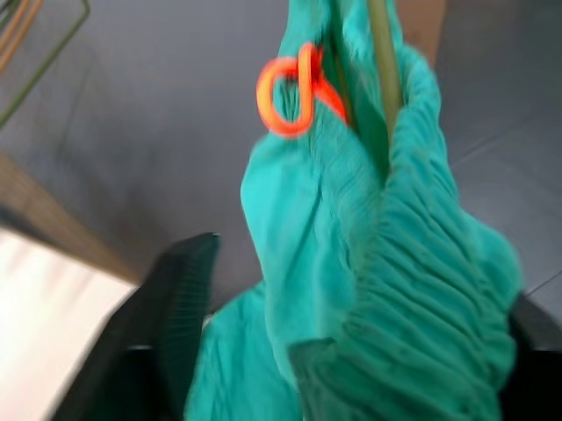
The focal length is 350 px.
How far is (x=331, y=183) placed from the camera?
0.371 feet

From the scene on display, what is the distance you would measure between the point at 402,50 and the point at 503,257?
0.052 m

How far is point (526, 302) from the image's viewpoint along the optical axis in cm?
6.6

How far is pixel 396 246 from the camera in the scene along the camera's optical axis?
0.063 metres

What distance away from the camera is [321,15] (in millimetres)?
115

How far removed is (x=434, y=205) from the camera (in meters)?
0.064

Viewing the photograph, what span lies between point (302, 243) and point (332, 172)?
0.099 ft

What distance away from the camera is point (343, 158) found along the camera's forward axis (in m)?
0.107

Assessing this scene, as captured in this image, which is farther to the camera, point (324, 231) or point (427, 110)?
point (324, 231)

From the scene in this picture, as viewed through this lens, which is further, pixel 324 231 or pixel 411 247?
pixel 324 231

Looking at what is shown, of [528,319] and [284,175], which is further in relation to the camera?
[284,175]

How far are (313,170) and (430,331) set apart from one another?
73mm

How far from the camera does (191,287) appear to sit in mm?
78

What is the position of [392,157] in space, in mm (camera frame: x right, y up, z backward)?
(23, 11, -69)

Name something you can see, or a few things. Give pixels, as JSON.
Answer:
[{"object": "orange drawstring", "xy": [294, 92]}]

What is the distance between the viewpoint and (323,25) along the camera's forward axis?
11.5 cm

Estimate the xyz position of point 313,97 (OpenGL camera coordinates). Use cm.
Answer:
(1.2, 3.7, -11.4)
